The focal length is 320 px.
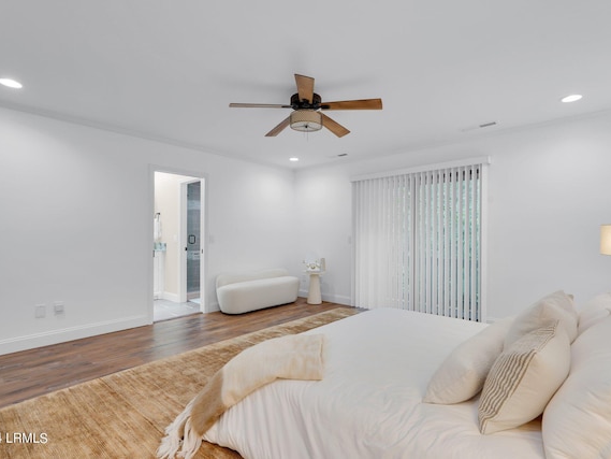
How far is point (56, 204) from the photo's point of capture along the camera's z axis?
3717mm

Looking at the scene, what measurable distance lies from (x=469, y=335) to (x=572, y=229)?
8.24ft

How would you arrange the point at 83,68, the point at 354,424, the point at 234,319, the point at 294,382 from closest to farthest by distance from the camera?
the point at 354,424
the point at 294,382
the point at 83,68
the point at 234,319

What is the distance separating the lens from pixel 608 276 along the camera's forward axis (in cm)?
349

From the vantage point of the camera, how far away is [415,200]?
494cm

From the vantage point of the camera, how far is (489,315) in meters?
4.28

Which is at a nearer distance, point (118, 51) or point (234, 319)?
point (118, 51)

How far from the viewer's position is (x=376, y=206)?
539cm

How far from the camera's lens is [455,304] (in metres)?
4.53

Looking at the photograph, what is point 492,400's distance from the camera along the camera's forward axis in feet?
3.86

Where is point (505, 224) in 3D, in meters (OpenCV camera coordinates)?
(2.58, -0.07, 4.17)

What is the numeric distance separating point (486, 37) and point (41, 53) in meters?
3.23

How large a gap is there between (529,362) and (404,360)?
0.80m

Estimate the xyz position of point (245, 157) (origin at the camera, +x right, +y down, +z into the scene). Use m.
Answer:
(-1.04, -1.25, 5.61)

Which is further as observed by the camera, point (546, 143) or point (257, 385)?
point (546, 143)

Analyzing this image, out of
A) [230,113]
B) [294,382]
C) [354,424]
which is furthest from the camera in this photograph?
[230,113]

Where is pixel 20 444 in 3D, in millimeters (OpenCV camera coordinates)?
(-1668, 1259, 1902)

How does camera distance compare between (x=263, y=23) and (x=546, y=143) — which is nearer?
(x=263, y=23)

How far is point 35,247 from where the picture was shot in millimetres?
3579

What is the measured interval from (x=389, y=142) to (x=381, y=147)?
0.28 meters

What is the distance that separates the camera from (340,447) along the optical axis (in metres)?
1.34

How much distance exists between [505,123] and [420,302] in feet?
8.69

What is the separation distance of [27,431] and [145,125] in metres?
3.25
